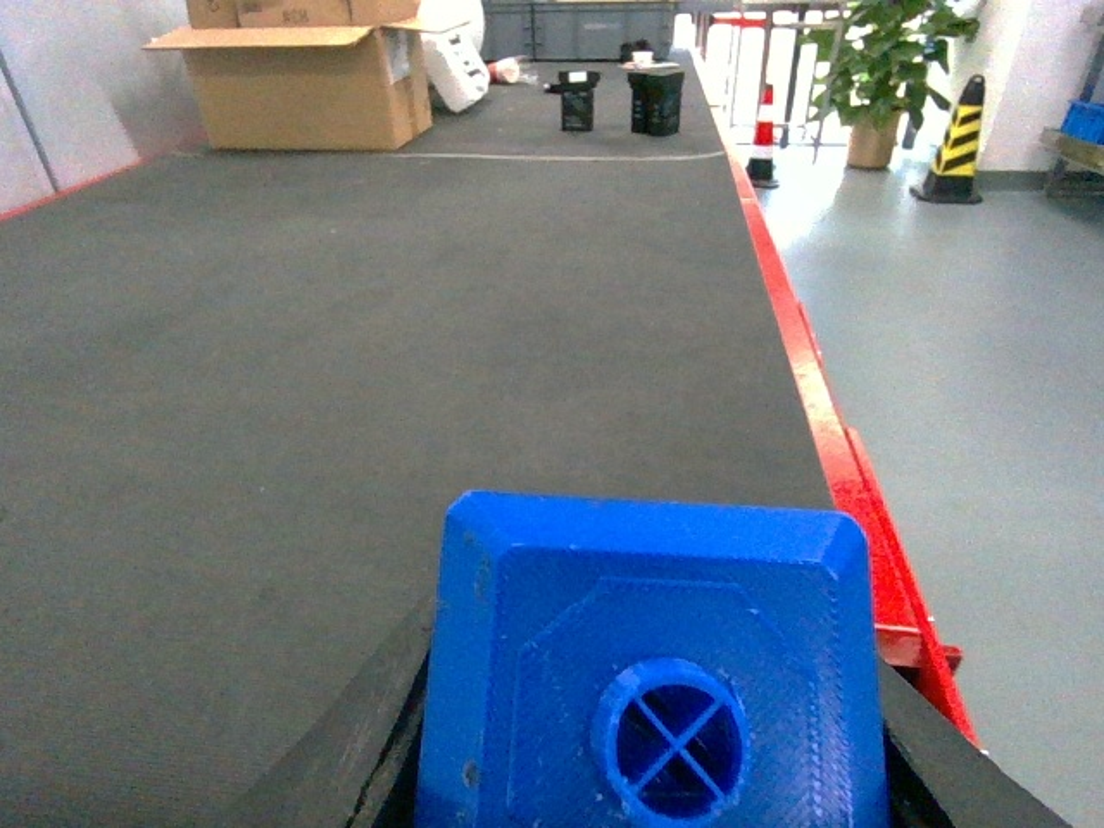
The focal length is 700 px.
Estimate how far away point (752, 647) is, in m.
0.067
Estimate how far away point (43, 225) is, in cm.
114.8
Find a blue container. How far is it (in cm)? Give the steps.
Pixel: (658, 664)
Edge pixels: (432, 660), (873, 660)
Apparent size = 873 − 432 = 441 px
Real size ≈ 4.4 cm
Depth = focal length × real size ÷ apparent size = 700 × 4.4 ÷ 441 = 7.0 cm
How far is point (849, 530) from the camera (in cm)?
7.2
